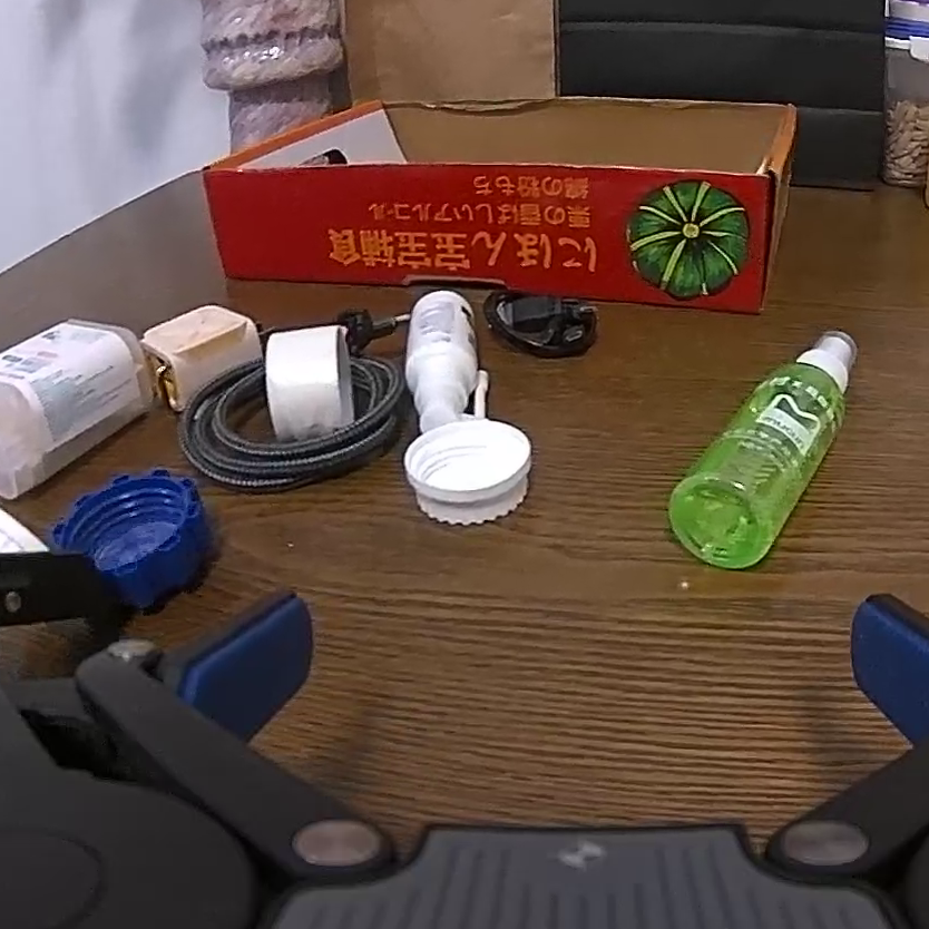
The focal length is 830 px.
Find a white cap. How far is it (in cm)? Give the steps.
Position in the image: (468, 472)
Edges: (406, 470), (529, 470)
Span in pixels = 529 - 406 = 123 px
Physical span: about 4.0 cm
Depth = focal length * physical span / span in pixels = 830 * 4.0 / 123 = 27.0 cm
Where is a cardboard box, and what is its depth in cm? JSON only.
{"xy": [628, 201], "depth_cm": 38.8}
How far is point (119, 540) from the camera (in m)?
0.229
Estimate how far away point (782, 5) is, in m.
0.567
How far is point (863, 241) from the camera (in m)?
0.507
